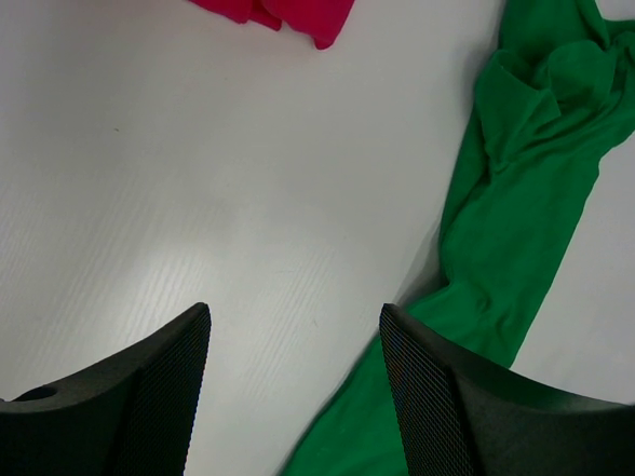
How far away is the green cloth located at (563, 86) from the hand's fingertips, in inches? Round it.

~13 inches

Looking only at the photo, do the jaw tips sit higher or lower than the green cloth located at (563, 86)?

lower

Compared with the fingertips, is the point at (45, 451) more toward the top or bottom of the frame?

bottom

